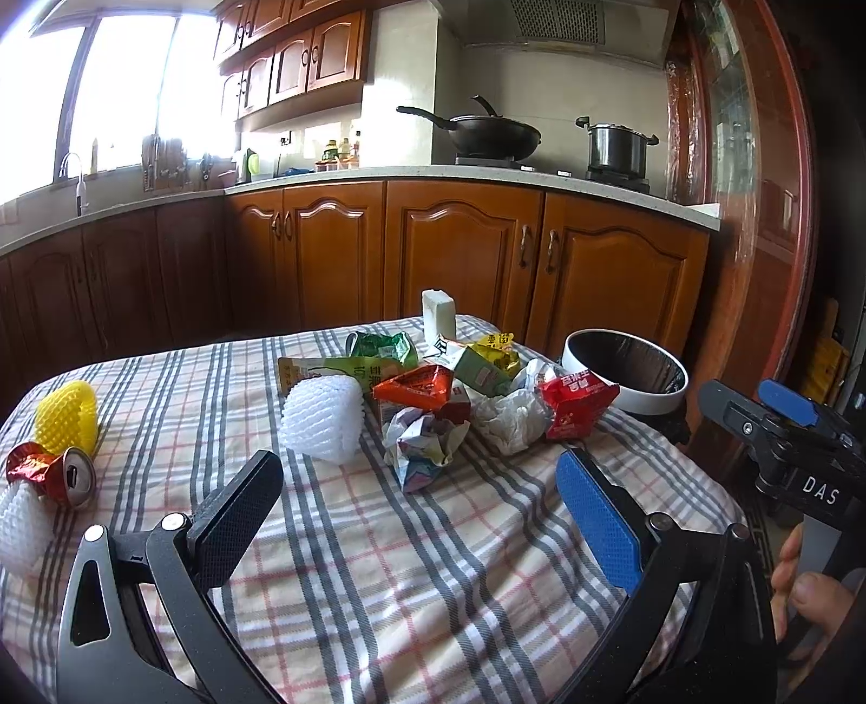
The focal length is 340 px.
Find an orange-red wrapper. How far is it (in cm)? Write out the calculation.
Pixel: (417, 388)
Edges: (390, 378), (450, 391)
Size in the image = sqrt((450 - 390)**2 + (391 - 378)**2) = 61 px
Actual size ~ 5.0 cm
Distance = focal length * actual size / size in the image = 340 * 5.0 / 61 = 27.9 cm
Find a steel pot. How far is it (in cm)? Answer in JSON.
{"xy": [617, 147], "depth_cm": 72.2}
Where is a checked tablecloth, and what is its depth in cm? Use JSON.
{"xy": [379, 542], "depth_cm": 19.8}
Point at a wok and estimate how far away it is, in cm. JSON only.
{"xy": [487, 133], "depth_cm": 84.9}
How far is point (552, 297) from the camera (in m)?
0.811
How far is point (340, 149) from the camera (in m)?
1.430
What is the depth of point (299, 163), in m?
1.601
